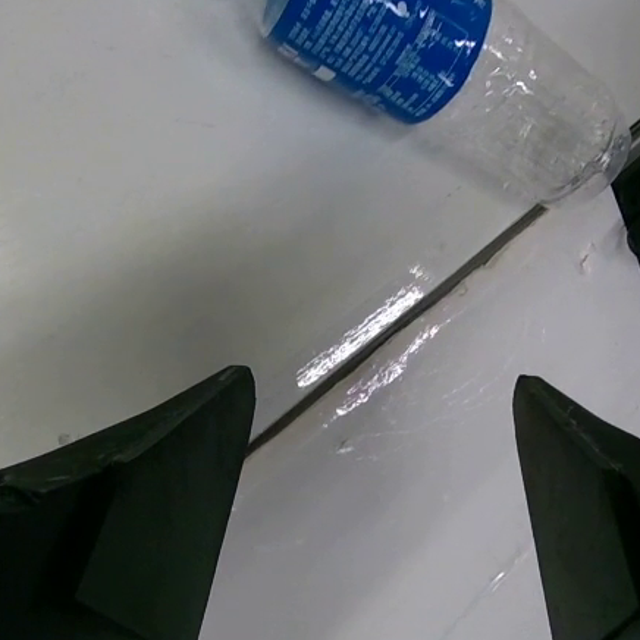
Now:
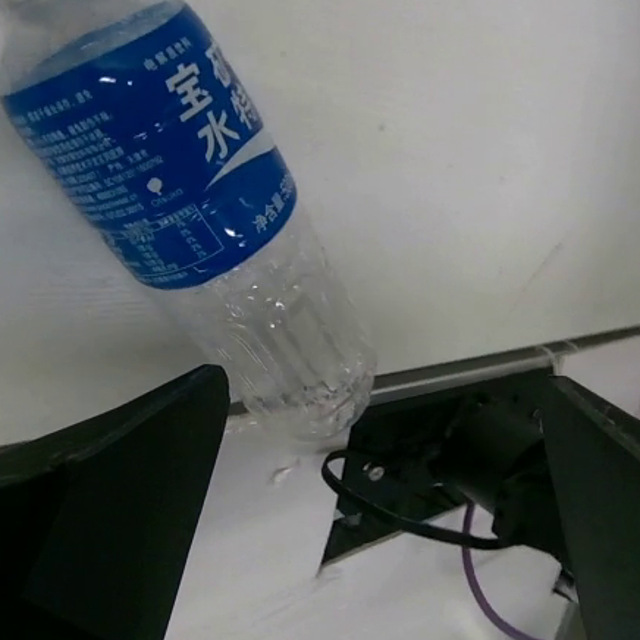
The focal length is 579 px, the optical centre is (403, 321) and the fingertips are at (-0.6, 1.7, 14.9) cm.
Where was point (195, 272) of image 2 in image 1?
[458, 72]
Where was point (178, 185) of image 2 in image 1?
out of view
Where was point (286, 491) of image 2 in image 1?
[598, 277]
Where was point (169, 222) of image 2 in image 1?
[424, 36]
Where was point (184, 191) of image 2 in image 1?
[422, 1]
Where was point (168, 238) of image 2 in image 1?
[429, 50]
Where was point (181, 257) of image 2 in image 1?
[445, 61]
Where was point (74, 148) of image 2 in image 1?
[340, 19]
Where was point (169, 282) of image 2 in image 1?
[444, 94]
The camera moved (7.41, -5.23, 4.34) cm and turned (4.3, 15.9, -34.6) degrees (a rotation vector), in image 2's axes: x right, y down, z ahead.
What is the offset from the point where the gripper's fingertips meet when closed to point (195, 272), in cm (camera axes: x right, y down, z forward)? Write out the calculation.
Same point in image 1: (458, 72)
Lens distortion: small
Without the rotation = (458, 72) rotated by (-4.3, -15.9, 34.6) degrees = (421, 149)
Shift in x = 421 - 195 = 226 px
Pixels from centre = 421 - 403 = 18 px
Depth = (focal length · move right - pixels from centre · move ahead) / shift = (579 · 7.41 - 18 · 4.34) / 226 = (4290.39 - 78.12) / 226 = 4212.27 / 226 = 18.6 cm
Right of the camera = (x - centre x) · depth / focal length = (195 - 403) · 18.6 / 579 = -6.7 cm
Down from the camera = (y - centre y) · depth / focal length = (272 - 321) · 18.6 / 579 = -1.6 cm
From the fingertips = (right, down, depth) - fingertips = (-6.7, -1.6, 18.6) - (-0.6, 1.7, 14.9) = (-6.1, -3.3, 3.7) cm
Is that point where the fingertips would close? no
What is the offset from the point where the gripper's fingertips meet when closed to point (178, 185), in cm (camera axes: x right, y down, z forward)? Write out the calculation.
Same point in image 1: out of view, so can't triangulate
Depth by eye ≈ 16.4 cm
Right of the camera = (x - centre x) · depth / focal length = (178 - 403) · 16.4 / 579 = -6.4 cm
Down from the camera = (y - centre y) · depth / focal length = (185 - 321) · 16.4 / 579 = -3.9 cm
From the fingertips = (right, down, depth) - fingertips = (-6.4, -3.9, 16.4) - (-0.6, 1.7, 14.9) = (-5.8, -5.6, 1.5) cm
Is that point where the fingertips would close? no
